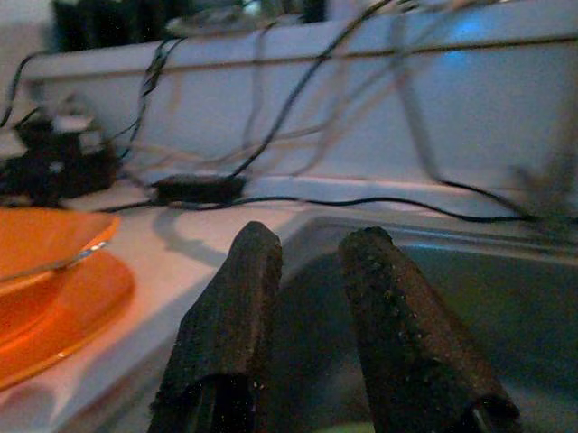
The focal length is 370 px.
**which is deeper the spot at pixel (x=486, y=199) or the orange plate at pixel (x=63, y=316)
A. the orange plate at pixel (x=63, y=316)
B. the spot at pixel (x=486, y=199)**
B. the spot at pixel (x=486, y=199)

